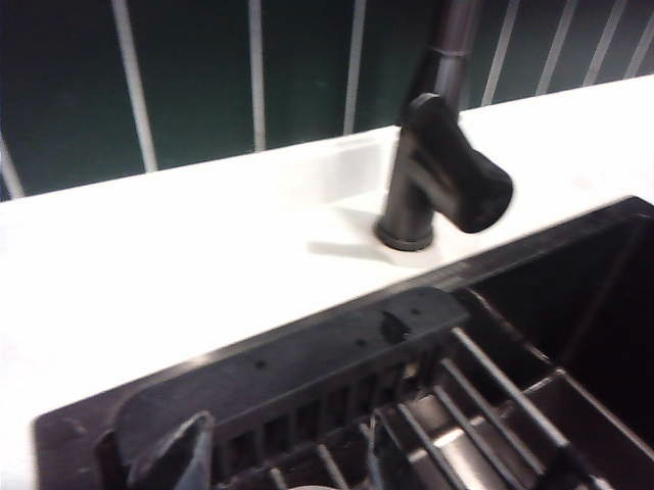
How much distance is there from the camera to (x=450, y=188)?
0.266 metres

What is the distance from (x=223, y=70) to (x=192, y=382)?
19.1 cm

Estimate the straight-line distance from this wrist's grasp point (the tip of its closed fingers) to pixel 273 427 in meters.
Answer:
0.180

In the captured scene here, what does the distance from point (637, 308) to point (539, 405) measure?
13.8cm

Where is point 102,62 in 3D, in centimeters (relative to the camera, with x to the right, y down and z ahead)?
(-13.0, -10.2, 26.0)

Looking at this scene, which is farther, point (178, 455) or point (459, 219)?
point (459, 219)

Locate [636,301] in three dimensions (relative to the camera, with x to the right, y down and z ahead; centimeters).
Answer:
(27.9, 5.2, 43.3)

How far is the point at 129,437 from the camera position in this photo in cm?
21.9

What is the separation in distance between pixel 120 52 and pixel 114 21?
1.6 cm

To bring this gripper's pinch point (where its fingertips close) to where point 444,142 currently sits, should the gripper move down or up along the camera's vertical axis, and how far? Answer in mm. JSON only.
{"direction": "up", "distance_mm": 90}

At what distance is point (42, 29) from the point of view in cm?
23.7

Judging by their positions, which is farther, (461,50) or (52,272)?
(52,272)

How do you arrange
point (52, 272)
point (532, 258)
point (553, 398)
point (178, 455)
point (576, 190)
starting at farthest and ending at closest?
point (553, 398), point (576, 190), point (532, 258), point (52, 272), point (178, 455)

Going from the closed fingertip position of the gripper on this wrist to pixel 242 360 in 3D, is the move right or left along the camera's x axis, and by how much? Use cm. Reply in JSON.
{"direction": "left", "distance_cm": 4.2}

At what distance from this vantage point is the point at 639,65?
21.25 inches

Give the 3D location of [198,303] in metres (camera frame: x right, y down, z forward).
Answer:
(-0.088, 0.037, 0.297)

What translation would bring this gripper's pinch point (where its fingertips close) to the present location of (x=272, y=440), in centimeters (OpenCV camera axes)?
(-2.8, 7.5, 17.5)

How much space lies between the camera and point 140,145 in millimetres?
298

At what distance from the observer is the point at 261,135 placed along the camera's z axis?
0.338m

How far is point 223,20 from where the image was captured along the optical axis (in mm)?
280

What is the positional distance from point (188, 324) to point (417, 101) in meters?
0.184

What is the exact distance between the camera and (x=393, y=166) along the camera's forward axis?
0.327 metres

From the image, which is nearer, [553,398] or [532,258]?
[532,258]

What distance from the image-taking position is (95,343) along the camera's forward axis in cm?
26.7

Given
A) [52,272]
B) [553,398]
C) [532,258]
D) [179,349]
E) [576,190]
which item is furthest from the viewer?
[553,398]

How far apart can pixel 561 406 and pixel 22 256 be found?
50.0 cm

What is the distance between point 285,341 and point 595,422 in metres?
0.380
